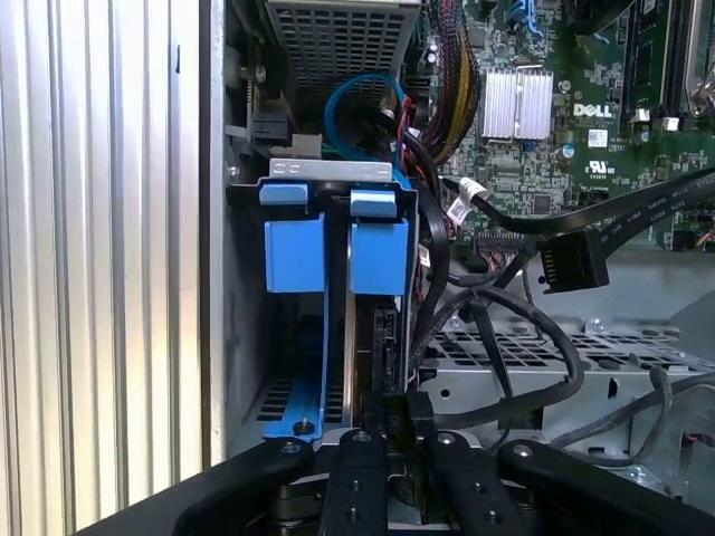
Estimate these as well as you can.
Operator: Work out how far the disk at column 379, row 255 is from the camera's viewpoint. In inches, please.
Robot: Around 6 in.
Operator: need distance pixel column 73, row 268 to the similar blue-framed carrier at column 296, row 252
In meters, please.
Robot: Around 0.23 m.
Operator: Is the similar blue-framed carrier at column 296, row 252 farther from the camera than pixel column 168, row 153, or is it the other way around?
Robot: Pixel column 168, row 153.
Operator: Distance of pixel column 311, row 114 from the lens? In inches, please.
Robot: Around 10 in.
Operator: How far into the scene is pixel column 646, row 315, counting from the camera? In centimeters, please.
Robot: Around 32 cm.
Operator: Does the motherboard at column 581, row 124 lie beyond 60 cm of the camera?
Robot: No.
